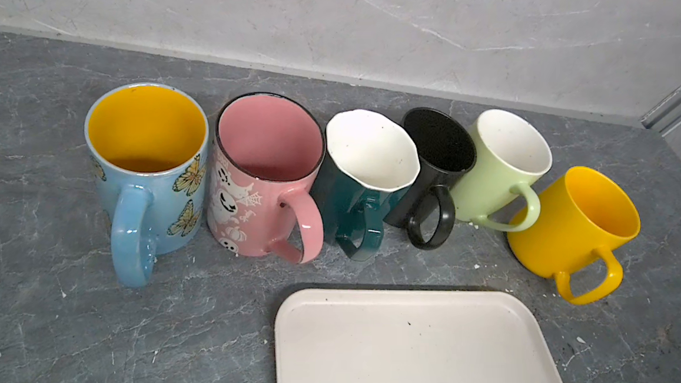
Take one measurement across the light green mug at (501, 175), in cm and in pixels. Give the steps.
Actual size ≈ 12.9 cm
Edge pixels: (488, 227), (517, 116)
Size in the image = √((517 - 488)² + (227 - 116)²) = 115 px
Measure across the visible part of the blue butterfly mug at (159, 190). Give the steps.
Actual size ≈ 13.0 cm
Edge pixels: (136, 83), (172, 250)
Size in the image = √((172 - 136)² + (250 - 83)²) = 171 px
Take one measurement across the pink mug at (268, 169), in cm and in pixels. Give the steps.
Actual size ≈ 13.2 cm
Edge pixels: (263, 255), (273, 94)
Size in the image = √((273 - 263)² + (255 - 94)²) = 161 px
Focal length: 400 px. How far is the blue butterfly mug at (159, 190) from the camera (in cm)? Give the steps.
Depth = focal length × actual size / size in the image = 400 × 13.0 / 171 = 30.4 cm
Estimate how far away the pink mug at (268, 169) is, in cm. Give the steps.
Depth = focal length × actual size / size in the image = 400 × 13.2 / 161 = 32.8 cm
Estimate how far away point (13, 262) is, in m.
0.322
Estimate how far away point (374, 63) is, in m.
0.583
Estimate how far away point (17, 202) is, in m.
0.350
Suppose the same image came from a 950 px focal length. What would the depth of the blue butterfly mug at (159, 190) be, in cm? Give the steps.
Depth = focal length × actual size / size in the image = 950 × 13.0 / 171 = 72.2 cm
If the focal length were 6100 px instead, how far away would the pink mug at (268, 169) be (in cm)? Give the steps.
Depth = focal length × actual size / size in the image = 6100 × 13.2 / 161 = 500.1 cm
